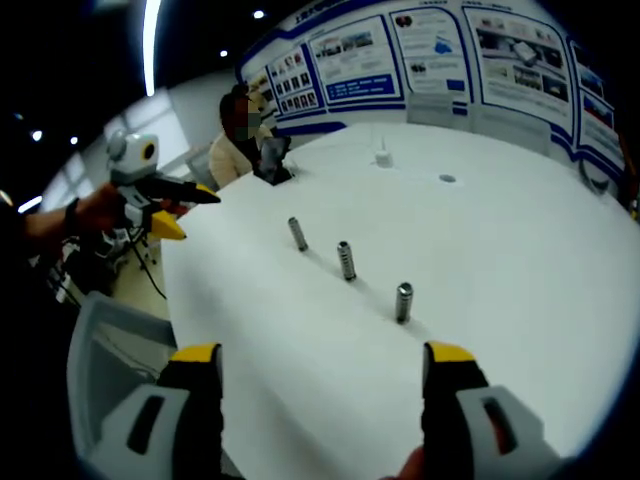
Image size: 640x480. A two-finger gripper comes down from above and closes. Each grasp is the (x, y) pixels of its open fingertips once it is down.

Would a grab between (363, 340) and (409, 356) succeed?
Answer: No

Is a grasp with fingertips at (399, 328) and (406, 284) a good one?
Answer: Yes

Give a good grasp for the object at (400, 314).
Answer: [[391, 316], [415, 296]]

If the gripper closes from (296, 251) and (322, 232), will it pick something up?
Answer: No

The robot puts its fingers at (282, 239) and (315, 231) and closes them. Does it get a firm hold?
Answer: Yes

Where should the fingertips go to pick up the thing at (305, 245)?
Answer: [[294, 247], [302, 225]]

